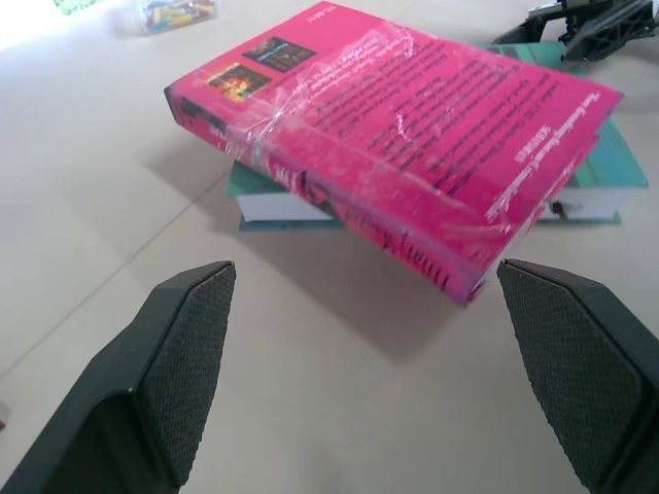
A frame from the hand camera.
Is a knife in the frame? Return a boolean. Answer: False
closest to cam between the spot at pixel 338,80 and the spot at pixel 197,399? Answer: Going with the spot at pixel 197,399.
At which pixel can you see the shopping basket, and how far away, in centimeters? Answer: I don't see the shopping basket anywhere in the frame.
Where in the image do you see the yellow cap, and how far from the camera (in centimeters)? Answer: This image doesn't seem to have a yellow cap in it.
